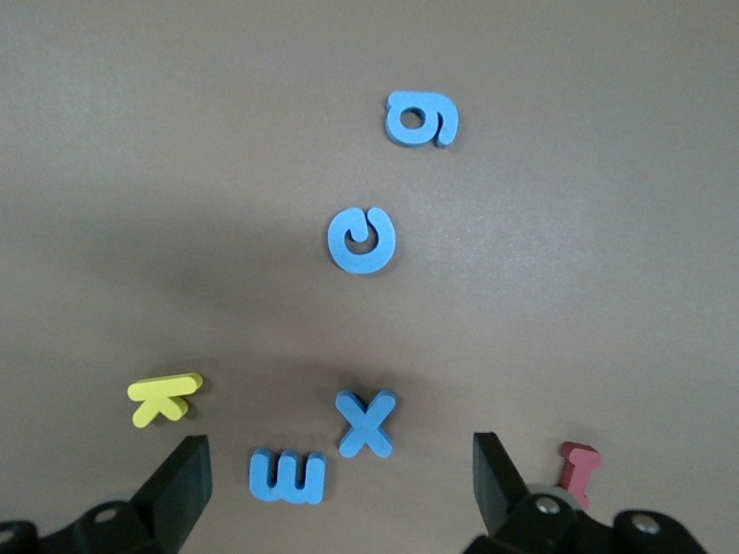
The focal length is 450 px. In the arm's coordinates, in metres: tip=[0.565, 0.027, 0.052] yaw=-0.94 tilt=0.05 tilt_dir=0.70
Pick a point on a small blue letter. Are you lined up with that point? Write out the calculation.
Small blue letter: pixel (437, 112)
Where the gripper would land: (348, 397)
Error right in the picture ≈ 0.043 m
Error up in the picture ≈ 0.132 m
Picture right, in the arm's axes = (cos(yaw), sin(yaw)) = (cos(-0.94), sin(-0.94)) = (0.590, -0.808)
Picture up, in the arm's axes = (-sin(yaw), cos(yaw)) = (0.808, 0.590)
Move = error right * picture right + error up * picture up = 0.043 * (0.590, -0.808) + 0.132 * (0.808, 0.590) = (0.132, 0.043) m
Target = tip + move = (0.565, 0.027) + (0.132, 0.043) = (0.697, 0.070) m
Length of the move = sqrt(0.132^2 + 0.043^2) = 0.139 m
Lined up (within 0.02 m)? 0.139 >= 0.02, so no
